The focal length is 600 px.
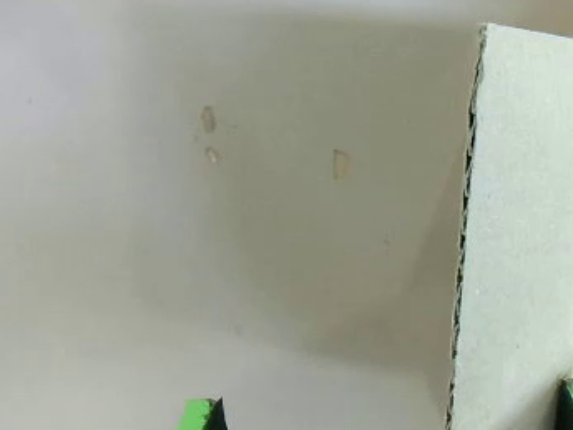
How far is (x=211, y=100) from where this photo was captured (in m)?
0.238

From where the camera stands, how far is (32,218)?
23.4 centimetres

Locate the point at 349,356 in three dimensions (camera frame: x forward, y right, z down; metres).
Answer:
(0.278, 0.029, 0.067)

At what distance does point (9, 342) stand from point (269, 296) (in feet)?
0.390

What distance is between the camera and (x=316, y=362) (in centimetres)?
27.6

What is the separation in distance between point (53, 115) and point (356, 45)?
12.6 cm

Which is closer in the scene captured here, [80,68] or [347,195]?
[80,68]

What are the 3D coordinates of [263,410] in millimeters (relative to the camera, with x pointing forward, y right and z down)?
(277, -12, 93)

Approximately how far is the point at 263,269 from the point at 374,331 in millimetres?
63

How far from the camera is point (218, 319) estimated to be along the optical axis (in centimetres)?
26.0

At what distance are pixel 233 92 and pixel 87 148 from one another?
63 mm

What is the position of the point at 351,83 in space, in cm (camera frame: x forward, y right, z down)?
(24.7, 2.7, -5.5)

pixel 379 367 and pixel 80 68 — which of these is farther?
pixel 379 367

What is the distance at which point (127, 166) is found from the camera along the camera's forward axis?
0.237m

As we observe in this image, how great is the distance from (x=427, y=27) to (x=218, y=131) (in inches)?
3.96

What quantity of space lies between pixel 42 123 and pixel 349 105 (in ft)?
0.415

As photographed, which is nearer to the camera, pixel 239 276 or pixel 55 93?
pixel 55 93

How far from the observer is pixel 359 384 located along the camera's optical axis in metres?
0.284

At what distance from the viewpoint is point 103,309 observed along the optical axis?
0.817ft

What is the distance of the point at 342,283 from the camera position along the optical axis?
268mm

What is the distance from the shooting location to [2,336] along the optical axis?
0.242 meters
